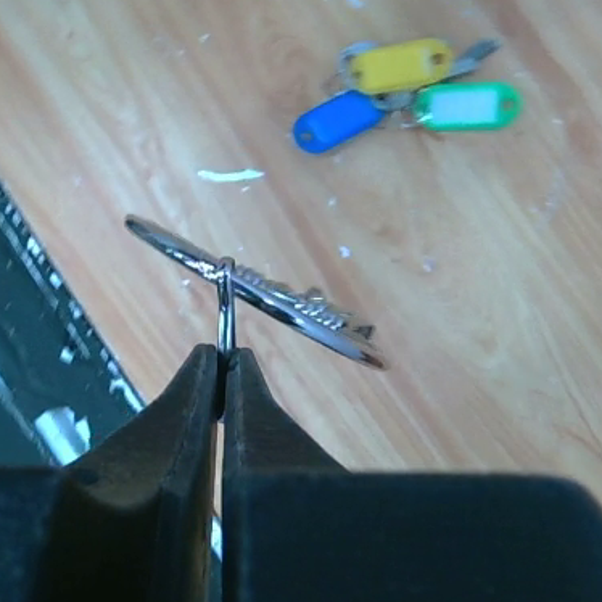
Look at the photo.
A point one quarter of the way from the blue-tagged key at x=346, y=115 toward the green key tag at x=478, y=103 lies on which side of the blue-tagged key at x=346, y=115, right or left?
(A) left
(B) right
(B)
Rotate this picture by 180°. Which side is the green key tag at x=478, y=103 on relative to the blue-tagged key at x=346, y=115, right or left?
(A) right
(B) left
(B)
